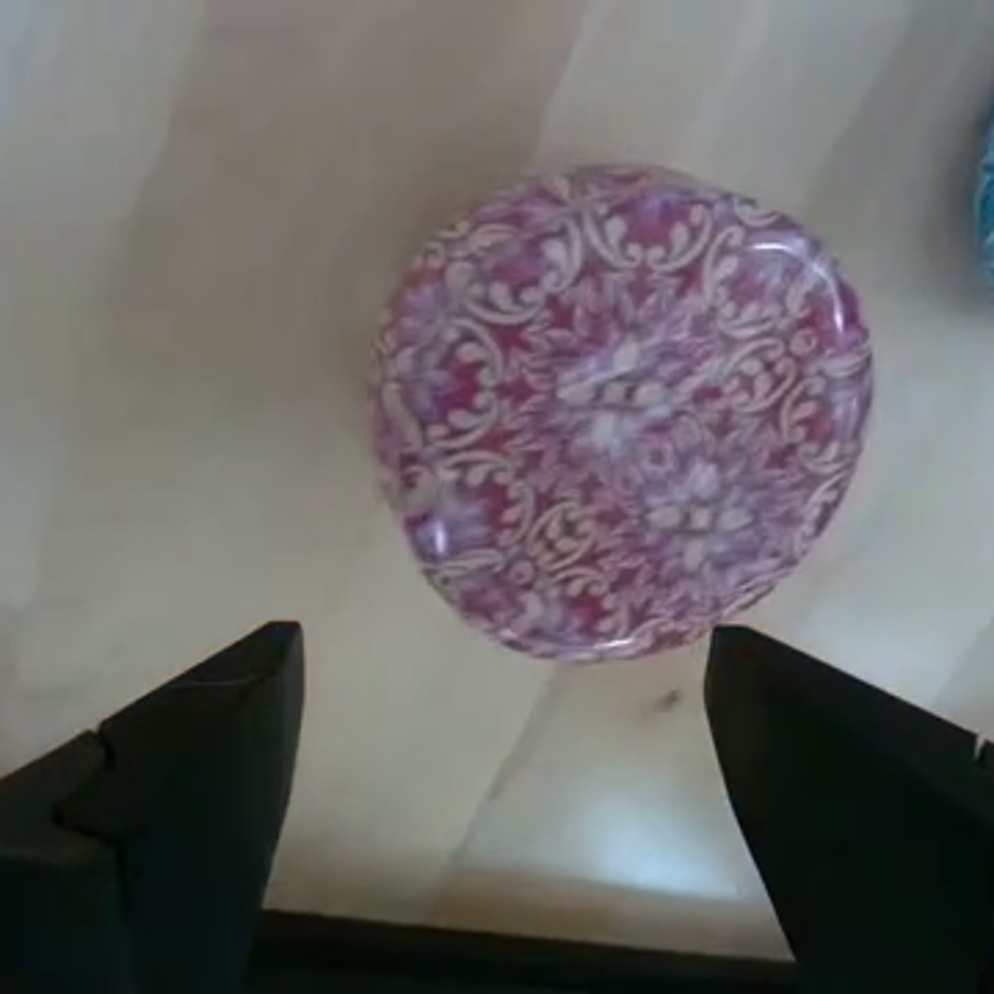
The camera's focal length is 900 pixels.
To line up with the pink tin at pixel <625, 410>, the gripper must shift right.
